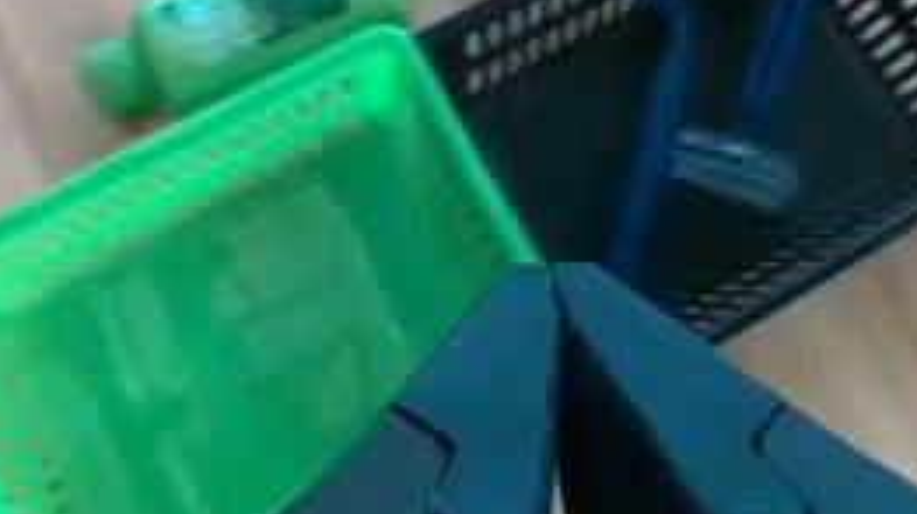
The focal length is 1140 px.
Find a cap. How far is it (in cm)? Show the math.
Position in the image: (110, 68)
Opposite edges: (100, 39), (131, 117)
Span in the image = √((131 − 100)² + (117 − 39)²) = 84 px
True span ≈ 2.5 cm
Depth = focal length × true span ÷ span in the image = 1140 × 2.5 ÷ 84 = 33.9 cm
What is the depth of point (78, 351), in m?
0.33
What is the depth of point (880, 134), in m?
0.36
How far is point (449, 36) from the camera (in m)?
0.31
